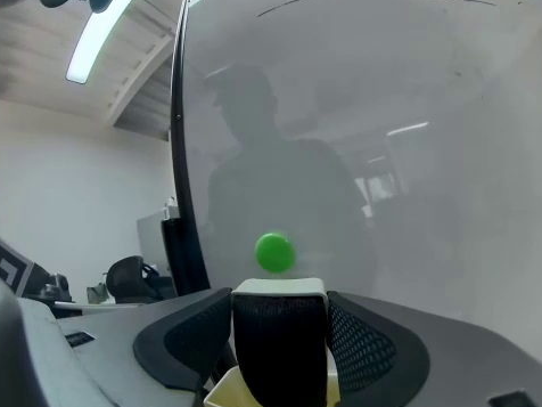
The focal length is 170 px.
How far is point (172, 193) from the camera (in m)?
2.645
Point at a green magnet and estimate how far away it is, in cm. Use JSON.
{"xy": [274, 251], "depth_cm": 13.2}
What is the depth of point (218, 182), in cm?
16.0
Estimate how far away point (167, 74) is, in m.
1.719
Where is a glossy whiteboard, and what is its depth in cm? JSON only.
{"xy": [409, 129], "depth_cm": 10.6}
